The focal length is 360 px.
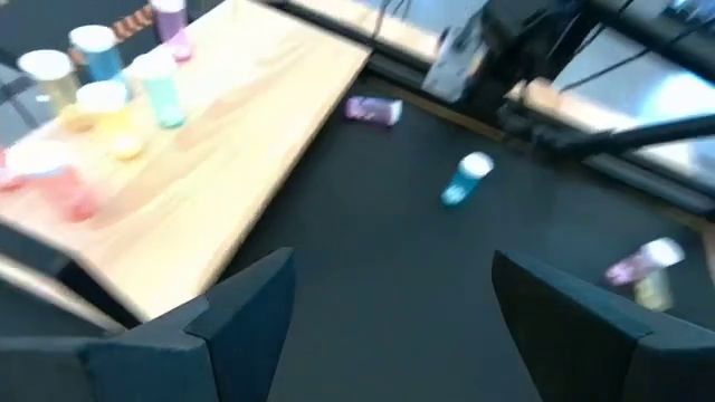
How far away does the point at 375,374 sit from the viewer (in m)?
0.29

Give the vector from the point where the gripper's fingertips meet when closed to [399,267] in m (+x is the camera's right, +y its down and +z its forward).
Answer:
(0.028, 0.043, 0.245)

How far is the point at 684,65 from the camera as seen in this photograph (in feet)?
1.57

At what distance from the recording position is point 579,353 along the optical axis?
70 mm

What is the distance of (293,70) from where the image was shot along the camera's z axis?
16.17 inches

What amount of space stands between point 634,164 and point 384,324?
17.61 inches

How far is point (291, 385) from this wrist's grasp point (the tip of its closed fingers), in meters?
0.21

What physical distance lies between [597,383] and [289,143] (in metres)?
0.32

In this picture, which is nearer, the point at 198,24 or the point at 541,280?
the point at 541,280

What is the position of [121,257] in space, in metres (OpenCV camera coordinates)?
(-0.170, 0.038, 0.256)

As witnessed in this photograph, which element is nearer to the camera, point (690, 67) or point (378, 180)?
point (378, 180)

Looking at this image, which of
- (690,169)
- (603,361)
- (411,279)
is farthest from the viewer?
(690,169)

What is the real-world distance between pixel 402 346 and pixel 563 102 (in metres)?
0.49

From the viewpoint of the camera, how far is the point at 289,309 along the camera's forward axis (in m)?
0.10

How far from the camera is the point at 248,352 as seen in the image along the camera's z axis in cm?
7.4

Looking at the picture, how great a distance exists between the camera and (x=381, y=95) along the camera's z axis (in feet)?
1.62

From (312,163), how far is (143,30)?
11.41 inches

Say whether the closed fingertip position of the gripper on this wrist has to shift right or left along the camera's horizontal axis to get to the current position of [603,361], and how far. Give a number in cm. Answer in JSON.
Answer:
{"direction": "right", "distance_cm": 3.4}

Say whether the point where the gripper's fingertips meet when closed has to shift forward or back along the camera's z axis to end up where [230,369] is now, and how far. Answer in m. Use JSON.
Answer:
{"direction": "back", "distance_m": 0.043}

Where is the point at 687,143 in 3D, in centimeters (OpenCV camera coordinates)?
(54.4, -10.1, 59.4)

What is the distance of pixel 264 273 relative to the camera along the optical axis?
0.09 meters

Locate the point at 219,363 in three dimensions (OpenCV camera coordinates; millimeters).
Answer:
(-24, 28, 62)

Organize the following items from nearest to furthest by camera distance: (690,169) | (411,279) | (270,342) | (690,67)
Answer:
(270,342) < (411,279) < (690,67) < (690,169)

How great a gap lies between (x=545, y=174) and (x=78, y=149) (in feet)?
1.69

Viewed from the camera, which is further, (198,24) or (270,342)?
(198,24)

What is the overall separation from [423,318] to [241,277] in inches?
10.90

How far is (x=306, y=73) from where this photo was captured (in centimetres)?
41.3
